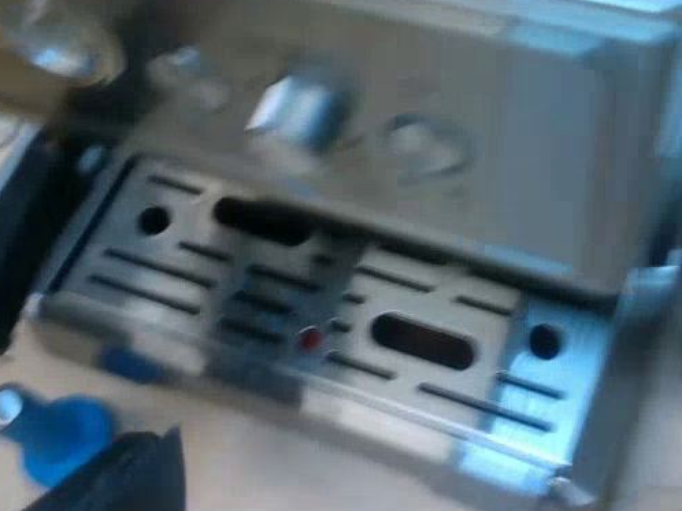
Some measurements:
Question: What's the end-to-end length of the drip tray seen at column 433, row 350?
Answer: approx. 316 millimeters

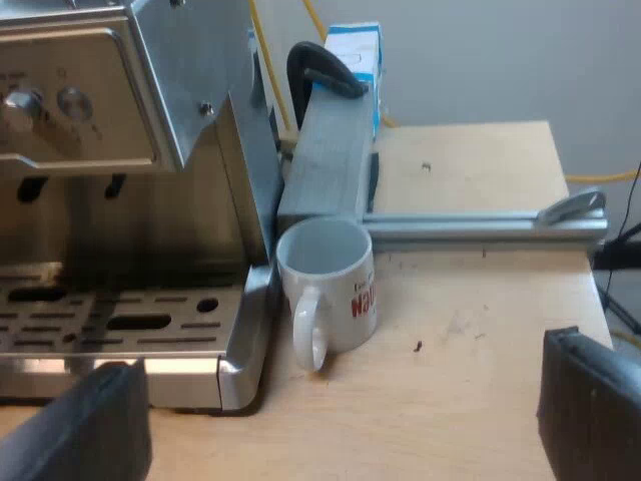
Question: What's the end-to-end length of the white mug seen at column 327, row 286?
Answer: approx. 121 millimeters

